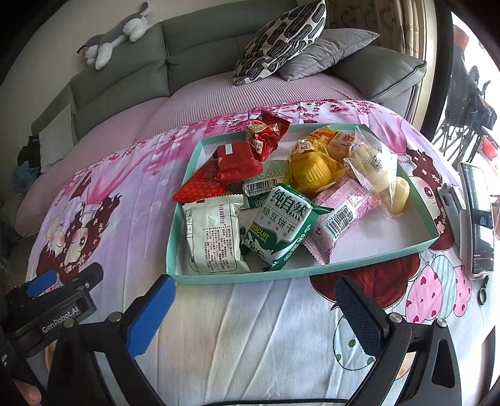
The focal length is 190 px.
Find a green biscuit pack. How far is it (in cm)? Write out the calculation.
Position in the image: (281, 228)
Edge pixels: (255, 252), (305, 196)
Size in pixels = √((305 − 255)² + (252 − 196)²) = 75 px
True size ≈ 6.4 cm
Distance = focal length × true size ÷ size in pixels = 190 × 6.4 ÷ 75 = 16.2 cm
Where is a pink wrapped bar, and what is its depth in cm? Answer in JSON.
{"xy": [341, 219], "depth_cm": 16.4}
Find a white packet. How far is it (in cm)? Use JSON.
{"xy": [214, 237], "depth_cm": 17.5}
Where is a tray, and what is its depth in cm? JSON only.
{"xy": [300, 271], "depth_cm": 15.8}
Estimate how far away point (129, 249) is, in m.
0.224
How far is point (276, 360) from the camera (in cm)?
13.3
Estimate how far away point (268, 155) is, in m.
0.272
